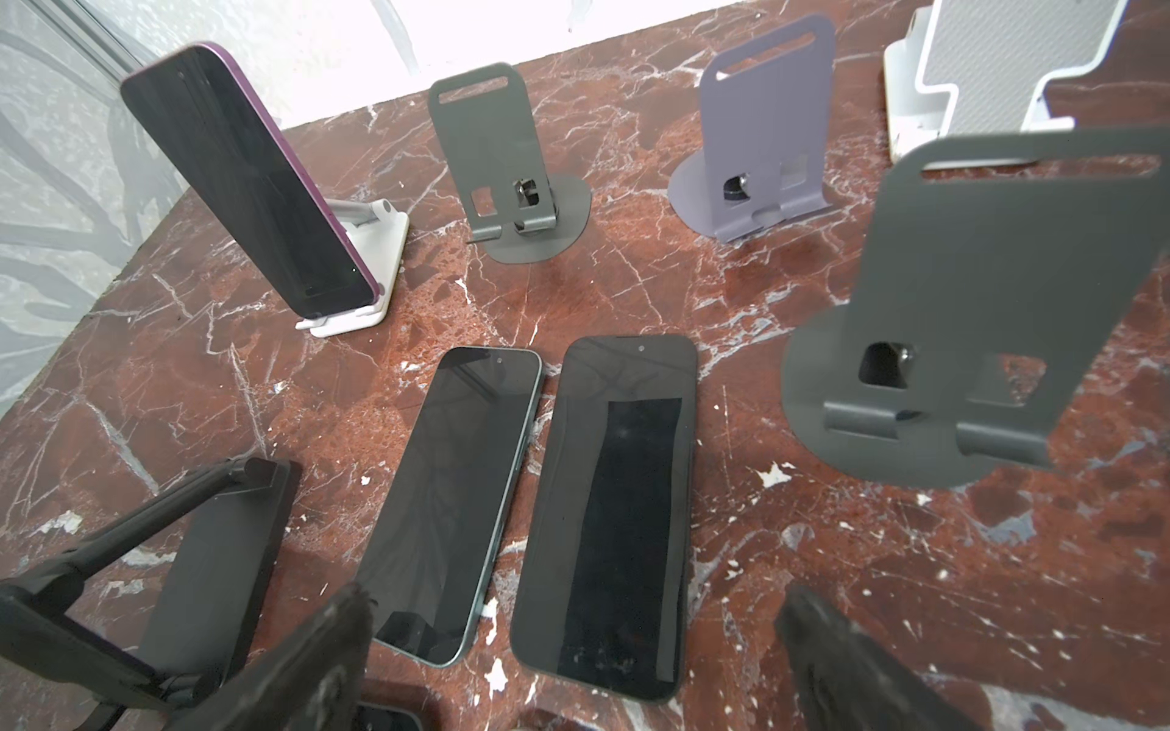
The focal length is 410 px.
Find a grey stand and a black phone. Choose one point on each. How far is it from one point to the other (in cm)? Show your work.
Grey stand: at (534, 219), depth ≈ 25.8 cm
Black phone: at (599, 620), depth ≈ 16.7 cm
Gap across the image ≈ 18.5 cm
Depth gap = 25.8 − 16.7 = 9.1 cm
Straight-line distance = √(gap across the image² + depth gap²) = √(18.5² + 9.1²) = 20.6 cm
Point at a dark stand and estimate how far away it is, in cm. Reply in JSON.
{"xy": [192, 648], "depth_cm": 22.0}
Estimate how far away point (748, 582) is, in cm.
16.3
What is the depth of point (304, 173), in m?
0.242
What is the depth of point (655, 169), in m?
0.293
